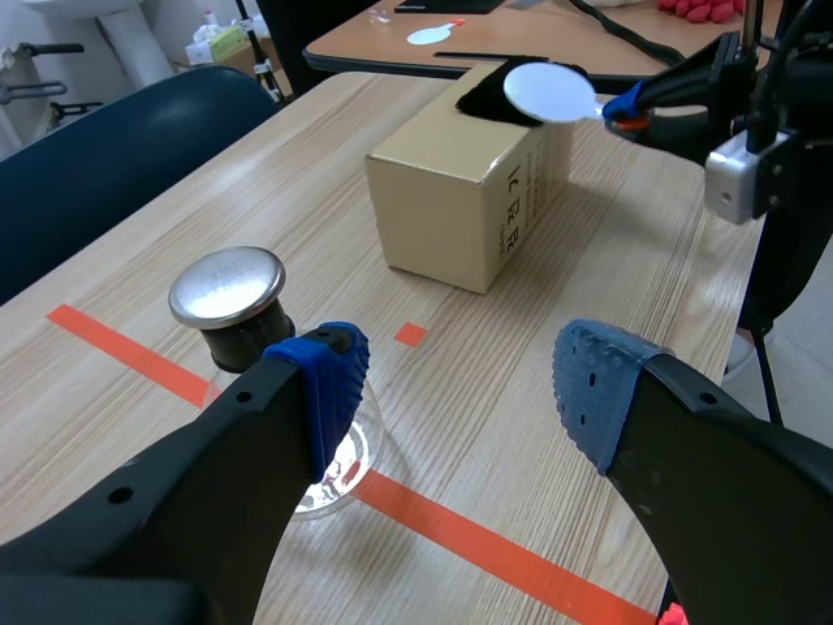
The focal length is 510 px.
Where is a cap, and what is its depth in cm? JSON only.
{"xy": [232, 283], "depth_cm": 21.4}
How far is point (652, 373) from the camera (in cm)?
10.1
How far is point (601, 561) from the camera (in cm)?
26.2
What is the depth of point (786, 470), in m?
0.072
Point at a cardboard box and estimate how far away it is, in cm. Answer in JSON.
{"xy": [464, 185], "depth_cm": 34.0}
